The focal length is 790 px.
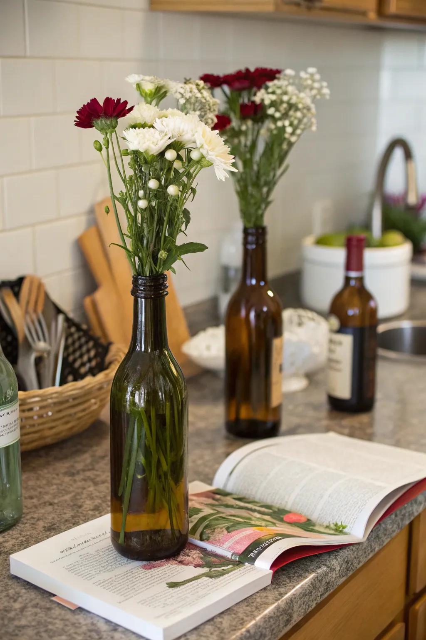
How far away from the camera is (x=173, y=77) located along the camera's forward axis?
1613mm

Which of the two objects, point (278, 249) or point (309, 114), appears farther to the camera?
point (278, 249)

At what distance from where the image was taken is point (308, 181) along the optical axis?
223 cm

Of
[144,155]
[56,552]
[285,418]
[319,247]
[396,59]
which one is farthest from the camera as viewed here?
[396,59]

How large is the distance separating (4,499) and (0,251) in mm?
491

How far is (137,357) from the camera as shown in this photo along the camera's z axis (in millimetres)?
824

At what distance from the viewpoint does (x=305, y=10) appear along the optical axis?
153cm

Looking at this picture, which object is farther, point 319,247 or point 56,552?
point 319,247

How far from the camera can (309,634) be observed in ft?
2.93

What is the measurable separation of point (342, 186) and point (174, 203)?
5.83 feet

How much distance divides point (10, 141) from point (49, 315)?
0.96ft

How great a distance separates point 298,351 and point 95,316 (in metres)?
0.39

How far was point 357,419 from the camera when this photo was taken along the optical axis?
1369 mm

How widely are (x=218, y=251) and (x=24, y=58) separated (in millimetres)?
705

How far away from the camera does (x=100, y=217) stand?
4.75 feet

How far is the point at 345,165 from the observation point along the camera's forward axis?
2441mm

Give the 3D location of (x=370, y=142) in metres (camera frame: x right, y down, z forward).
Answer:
(0.51, -0.58, 2.57)

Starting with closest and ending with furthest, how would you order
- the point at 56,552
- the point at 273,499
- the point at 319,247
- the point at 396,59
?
the point at 56,552
the point at 273,499
the point at 319,247
the point at 396,59

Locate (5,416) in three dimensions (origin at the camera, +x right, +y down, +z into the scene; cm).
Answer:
(-24, 11, 92)

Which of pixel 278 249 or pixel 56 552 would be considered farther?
pixel 278 249

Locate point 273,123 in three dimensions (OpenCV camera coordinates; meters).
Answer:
(0.09, -0.30, 1.20)

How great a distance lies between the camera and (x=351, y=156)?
2467 mm

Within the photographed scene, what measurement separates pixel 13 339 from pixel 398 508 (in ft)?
2.14
